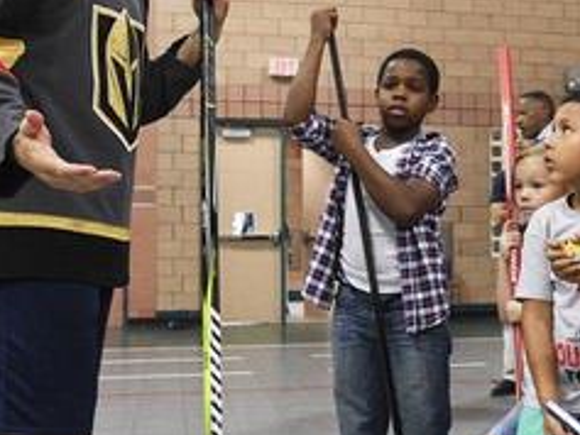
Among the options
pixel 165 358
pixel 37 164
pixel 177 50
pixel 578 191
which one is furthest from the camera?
pixel 165 358

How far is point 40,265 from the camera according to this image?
2.08 m

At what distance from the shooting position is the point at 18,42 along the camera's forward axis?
2092mm

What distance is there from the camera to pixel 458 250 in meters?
11.1

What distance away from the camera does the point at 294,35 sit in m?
11.2

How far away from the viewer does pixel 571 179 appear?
7.07ft

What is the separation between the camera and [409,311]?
9.15ft

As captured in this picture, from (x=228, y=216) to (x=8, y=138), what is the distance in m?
9.36

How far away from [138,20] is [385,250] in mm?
965

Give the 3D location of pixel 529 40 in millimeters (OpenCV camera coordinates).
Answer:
(2815, -2097, 11237)

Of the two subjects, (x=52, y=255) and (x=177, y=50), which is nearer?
(x=52, y=255)

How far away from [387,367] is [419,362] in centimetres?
9

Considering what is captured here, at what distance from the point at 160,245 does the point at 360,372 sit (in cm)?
834

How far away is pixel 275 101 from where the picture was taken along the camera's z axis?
36.9ft

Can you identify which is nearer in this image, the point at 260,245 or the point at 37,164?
the point at 37,164

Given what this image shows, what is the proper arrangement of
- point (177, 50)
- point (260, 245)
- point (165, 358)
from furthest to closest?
point (260, 245), point (165, 358), point (177, 50)

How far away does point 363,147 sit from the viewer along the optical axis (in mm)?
2740

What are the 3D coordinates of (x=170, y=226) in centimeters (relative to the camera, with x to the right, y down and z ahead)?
(-126, 10, 1108)

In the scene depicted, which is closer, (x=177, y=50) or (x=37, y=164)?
(x=37, y=164)

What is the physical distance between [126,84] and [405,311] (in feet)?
3.38

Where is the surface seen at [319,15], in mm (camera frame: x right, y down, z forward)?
(90, -567, 2795)

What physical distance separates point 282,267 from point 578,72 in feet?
13.6

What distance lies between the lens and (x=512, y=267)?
2800mm
